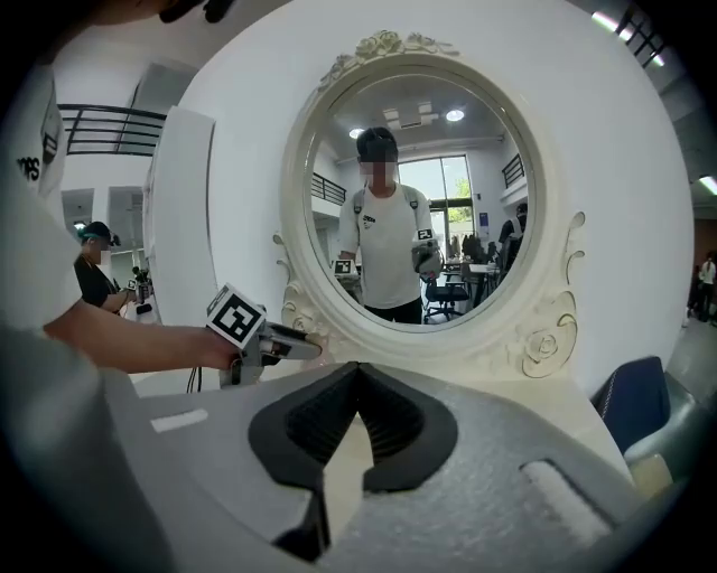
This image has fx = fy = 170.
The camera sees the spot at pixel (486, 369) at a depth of 25.6 cm.
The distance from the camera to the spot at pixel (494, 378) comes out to 25.1 cm.
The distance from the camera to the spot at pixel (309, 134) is 29.3 cm.
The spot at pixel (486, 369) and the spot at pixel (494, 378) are 3.0 cm apart.
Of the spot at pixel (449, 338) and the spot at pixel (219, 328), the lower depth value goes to the spot at pixel (219, 328).
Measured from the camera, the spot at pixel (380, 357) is 34.6 cm away.
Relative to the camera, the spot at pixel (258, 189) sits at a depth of 39.3 cm.
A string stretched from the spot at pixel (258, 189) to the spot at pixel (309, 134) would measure 20.8 cm.
